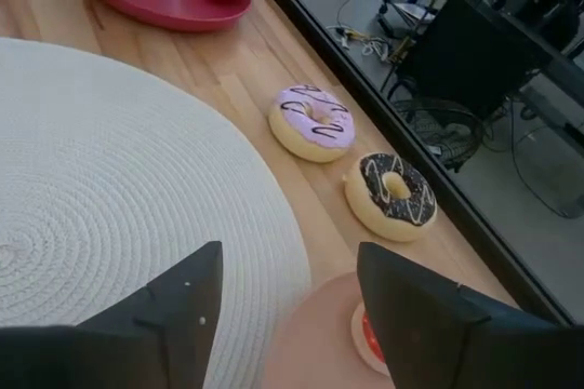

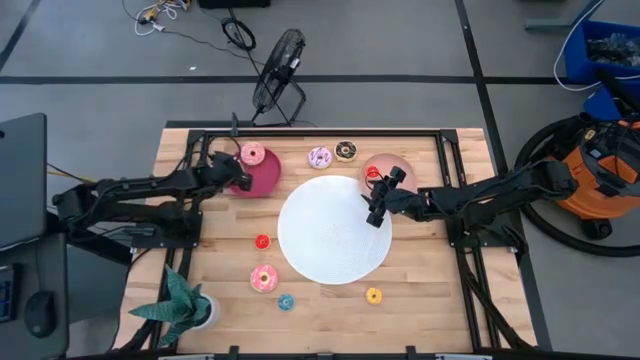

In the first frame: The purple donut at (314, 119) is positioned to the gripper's right.
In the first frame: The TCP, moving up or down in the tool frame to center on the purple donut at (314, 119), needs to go 1.0 cm up.
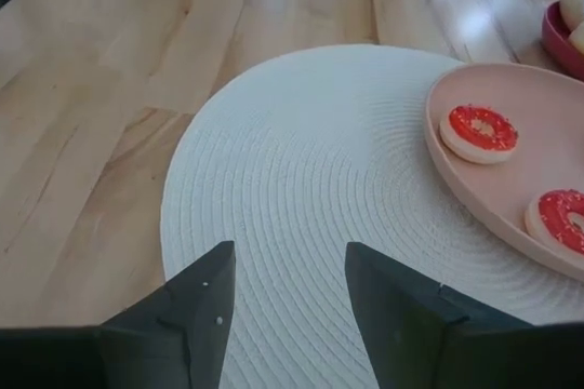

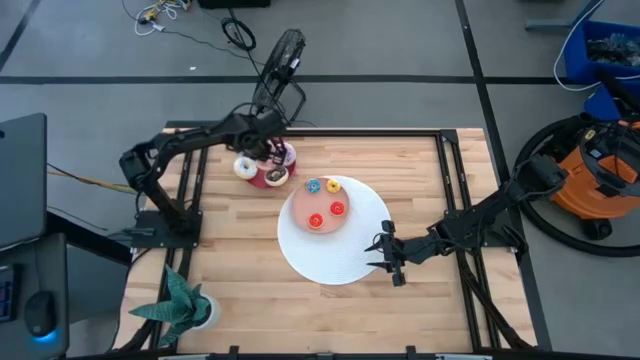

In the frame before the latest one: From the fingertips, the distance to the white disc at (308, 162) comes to 12.7 cm.
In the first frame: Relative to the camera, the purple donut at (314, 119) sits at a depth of 32.3 cm.
